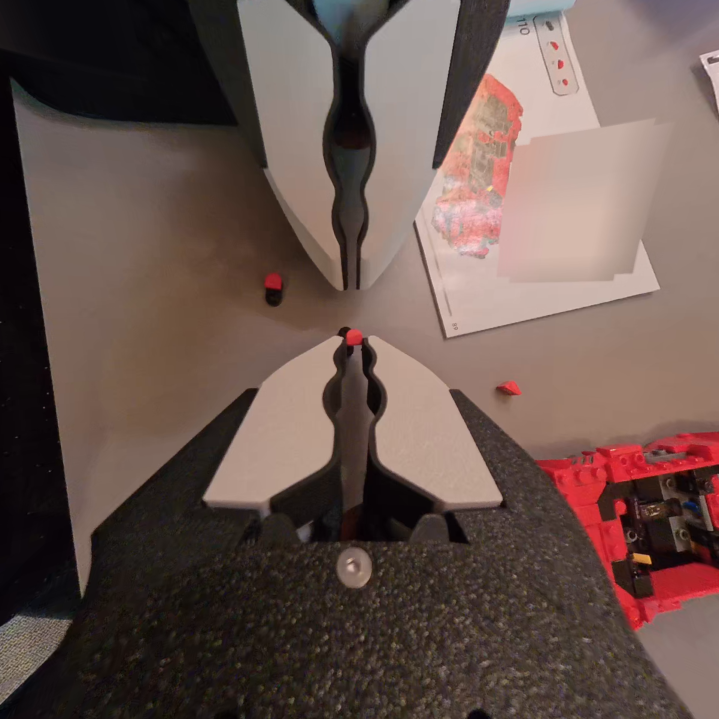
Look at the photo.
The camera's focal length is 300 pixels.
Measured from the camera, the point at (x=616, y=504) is 0.134 m away.
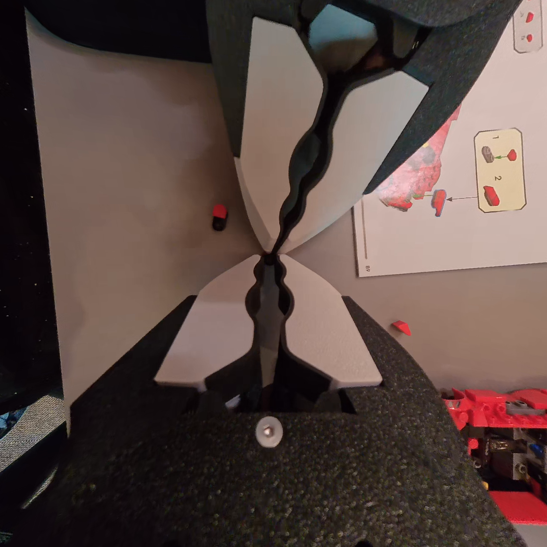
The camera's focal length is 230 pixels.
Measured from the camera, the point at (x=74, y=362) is 0.150 m away.
